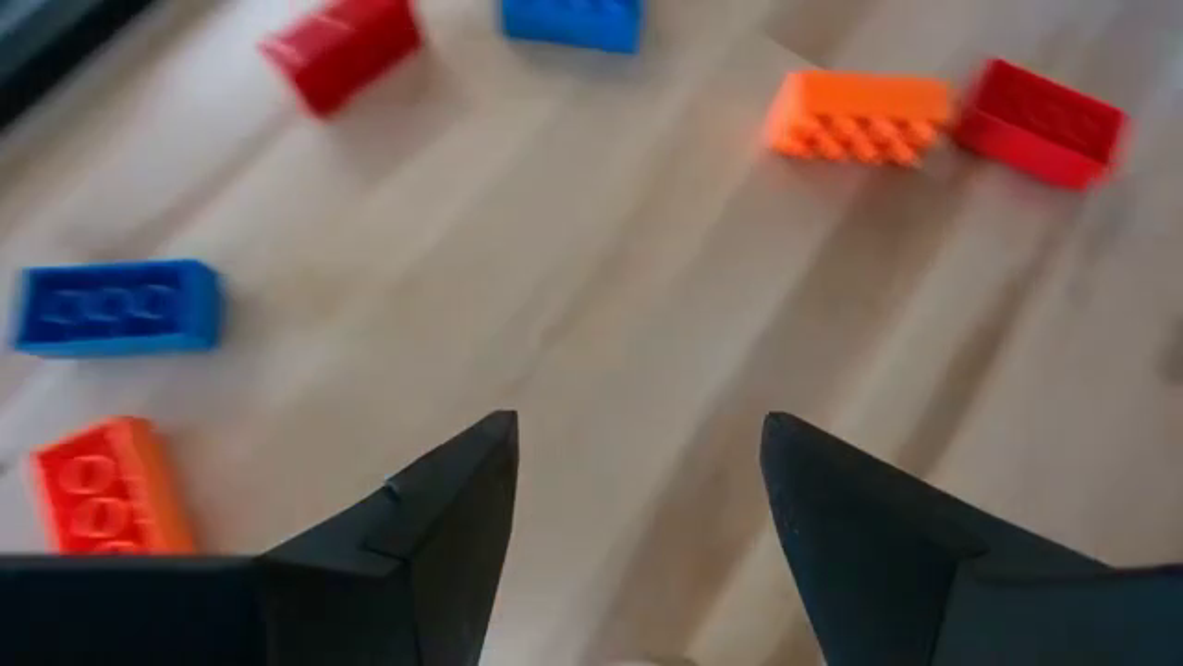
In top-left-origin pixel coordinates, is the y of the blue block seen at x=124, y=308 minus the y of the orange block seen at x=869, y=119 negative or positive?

Positive

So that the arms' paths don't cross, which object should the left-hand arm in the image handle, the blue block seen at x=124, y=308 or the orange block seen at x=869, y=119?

The blue block

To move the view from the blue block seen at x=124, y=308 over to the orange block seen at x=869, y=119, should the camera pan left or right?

Right

